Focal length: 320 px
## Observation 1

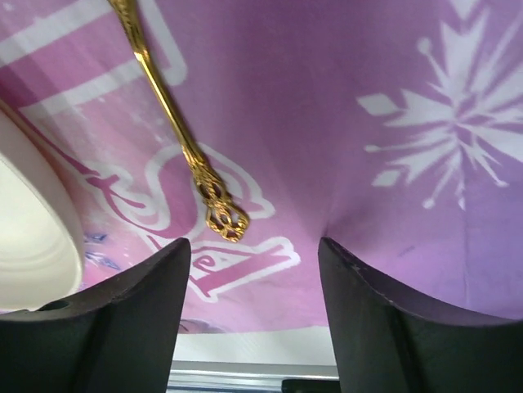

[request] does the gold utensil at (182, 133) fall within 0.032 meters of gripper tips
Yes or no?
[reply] No.
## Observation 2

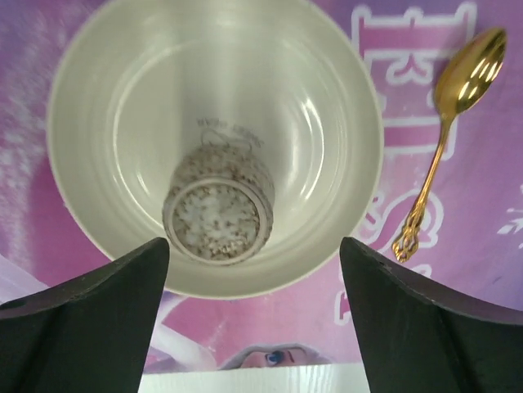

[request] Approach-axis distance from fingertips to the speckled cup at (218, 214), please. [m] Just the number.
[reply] 0.033
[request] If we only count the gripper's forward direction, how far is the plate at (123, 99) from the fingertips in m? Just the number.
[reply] 0.091
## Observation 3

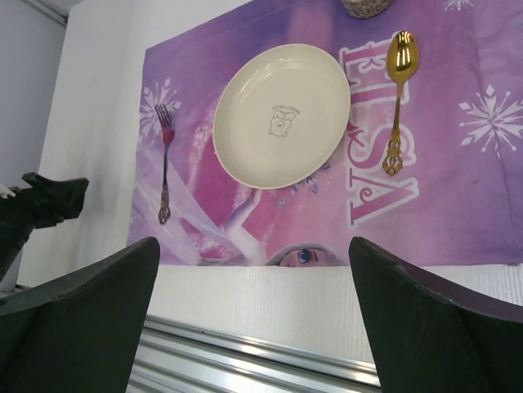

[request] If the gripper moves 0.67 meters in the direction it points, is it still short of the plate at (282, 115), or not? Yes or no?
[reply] No.
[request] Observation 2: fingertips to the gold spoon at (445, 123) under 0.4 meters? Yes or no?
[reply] Yes.
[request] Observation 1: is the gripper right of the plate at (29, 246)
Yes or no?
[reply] Yes.
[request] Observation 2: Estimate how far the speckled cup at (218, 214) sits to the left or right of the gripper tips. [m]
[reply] 0.022 to the left
